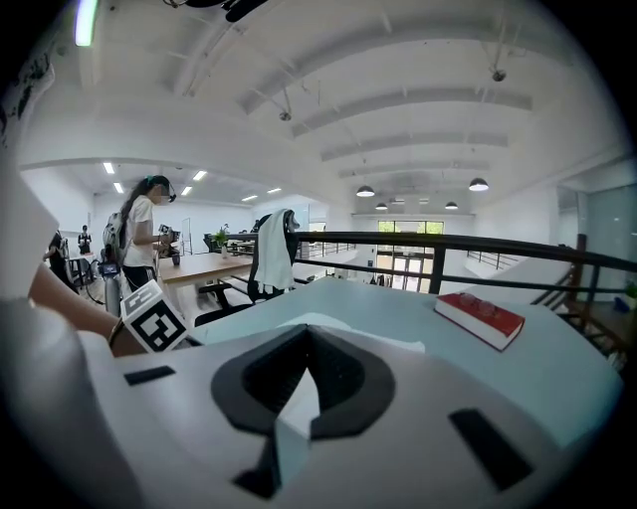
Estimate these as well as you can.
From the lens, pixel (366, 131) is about 10.2 feet away.
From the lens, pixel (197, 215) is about 15.8 feet away.
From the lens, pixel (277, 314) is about 1.5 feet away.
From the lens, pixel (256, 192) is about 17.3 feet away.
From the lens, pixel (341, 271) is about 22.0 feet away.
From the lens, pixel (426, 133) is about 8.7 feet away.
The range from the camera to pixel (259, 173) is 9.5 feet.
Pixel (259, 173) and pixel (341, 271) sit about 17.1 feet from each other.
